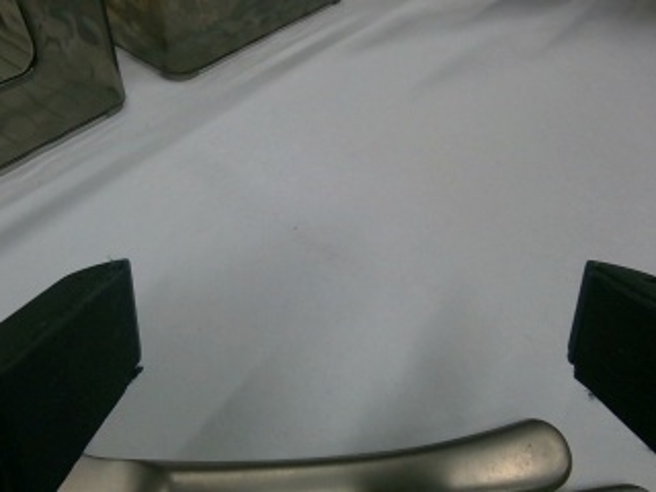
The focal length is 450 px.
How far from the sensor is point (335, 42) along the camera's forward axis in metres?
0.261

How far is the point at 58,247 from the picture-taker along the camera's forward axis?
0.147 m

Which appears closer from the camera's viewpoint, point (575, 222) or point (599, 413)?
point (599, 413)

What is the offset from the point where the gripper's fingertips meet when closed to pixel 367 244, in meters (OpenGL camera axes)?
(0.009, 0.008, -0.054)

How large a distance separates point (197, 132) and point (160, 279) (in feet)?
0.257

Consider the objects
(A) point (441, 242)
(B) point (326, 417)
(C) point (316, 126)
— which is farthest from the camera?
(C) point (316, 126)

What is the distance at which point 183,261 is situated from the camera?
15.1 centimetres

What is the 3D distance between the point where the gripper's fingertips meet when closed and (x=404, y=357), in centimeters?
4.3

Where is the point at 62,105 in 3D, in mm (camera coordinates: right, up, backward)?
(-103, 54, -168)

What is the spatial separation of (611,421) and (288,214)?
12.6cm

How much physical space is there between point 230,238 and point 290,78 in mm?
111

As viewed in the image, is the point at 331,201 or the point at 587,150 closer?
the point at 331,201

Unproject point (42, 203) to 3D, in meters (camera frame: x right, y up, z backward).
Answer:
(-0.104, 0.015, -0.157)

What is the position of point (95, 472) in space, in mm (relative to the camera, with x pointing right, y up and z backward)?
(-58, -56, -108)

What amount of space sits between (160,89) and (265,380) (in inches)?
5.96

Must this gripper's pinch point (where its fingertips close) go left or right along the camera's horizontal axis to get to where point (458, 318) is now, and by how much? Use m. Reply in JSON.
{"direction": "right", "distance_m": 0.038}

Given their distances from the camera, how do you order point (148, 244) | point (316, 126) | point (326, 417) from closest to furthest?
point (326, 417)
point (148, 244)
point (316, 126)

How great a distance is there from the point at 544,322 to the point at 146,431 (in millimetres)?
132

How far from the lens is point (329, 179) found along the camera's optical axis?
0.187 metres

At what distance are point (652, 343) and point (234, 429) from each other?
3.82 inches

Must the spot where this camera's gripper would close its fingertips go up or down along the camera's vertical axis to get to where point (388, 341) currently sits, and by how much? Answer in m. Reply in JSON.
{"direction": "down", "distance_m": 0.023}

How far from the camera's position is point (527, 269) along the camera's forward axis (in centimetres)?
17.2

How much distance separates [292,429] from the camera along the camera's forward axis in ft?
0.402

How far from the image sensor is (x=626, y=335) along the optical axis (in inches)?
2.91

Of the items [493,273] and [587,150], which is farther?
[587,150]

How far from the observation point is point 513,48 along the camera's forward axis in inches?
11.38

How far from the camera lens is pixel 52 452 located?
59 millimetres
